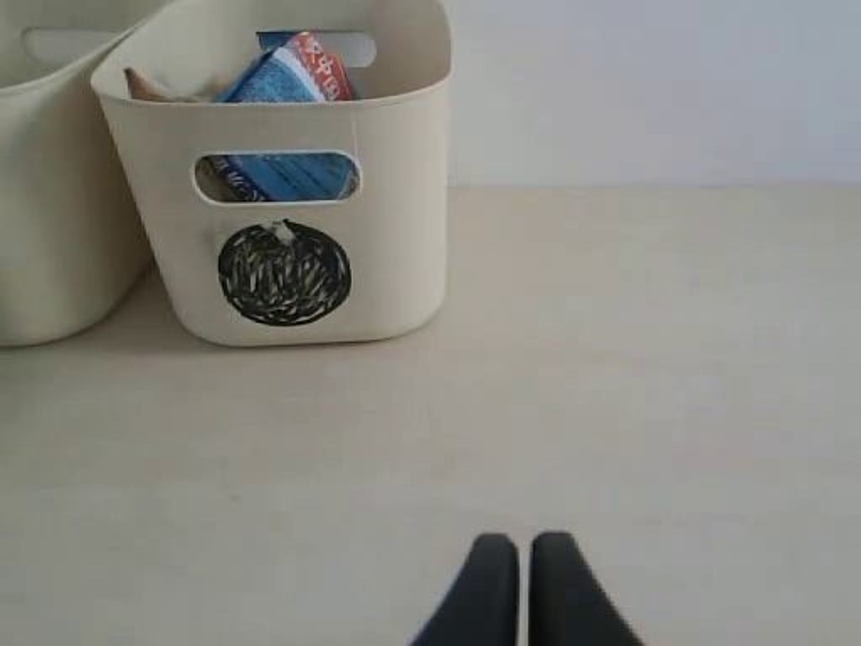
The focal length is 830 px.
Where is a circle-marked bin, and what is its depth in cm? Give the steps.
Position in the image: (357, 264)
Opposite edges: (128, 172), (446, 172)
Size in the image = 446 - 128 = 318 px
Physical size ≈ 15.6 cm
Depth = focal length · physical size / size in the image = 830 · 15.6 / 318 = 40.7 cm
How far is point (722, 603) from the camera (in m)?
0.331
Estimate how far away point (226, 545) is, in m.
0.351
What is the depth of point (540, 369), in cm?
46.0
